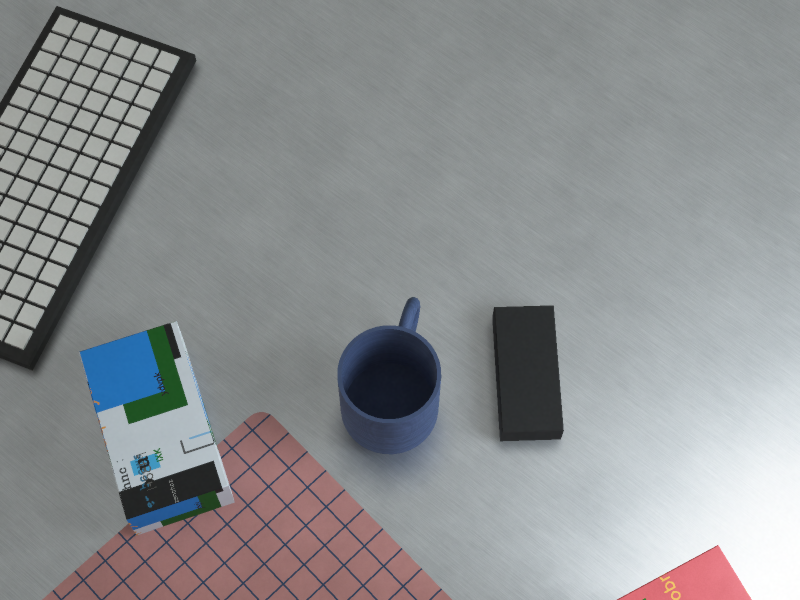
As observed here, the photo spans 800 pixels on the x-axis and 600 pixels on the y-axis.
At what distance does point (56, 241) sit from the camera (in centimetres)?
116.8

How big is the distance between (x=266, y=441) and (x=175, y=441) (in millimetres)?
79

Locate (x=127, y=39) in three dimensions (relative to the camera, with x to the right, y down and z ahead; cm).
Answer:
(-22.9, -21.9, 123.7)

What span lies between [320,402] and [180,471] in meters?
0.129

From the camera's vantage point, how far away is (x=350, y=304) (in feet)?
3.814

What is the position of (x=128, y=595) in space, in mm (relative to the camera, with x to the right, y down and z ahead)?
(-198, 215, 1072)

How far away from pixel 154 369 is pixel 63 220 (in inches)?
6.51

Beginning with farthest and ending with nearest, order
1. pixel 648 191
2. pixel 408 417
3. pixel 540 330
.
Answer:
pixel 648 191, pixel 540 330, pixel 408 417

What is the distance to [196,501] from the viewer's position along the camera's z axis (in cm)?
106.3

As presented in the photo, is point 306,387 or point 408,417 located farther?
point 306,387

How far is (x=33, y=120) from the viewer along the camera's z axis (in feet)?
3.959

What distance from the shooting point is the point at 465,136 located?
1222mm

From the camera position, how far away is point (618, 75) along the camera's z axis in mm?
1245

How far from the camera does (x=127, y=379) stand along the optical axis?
1.086m

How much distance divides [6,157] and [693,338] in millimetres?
570

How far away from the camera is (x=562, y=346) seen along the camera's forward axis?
1149mm
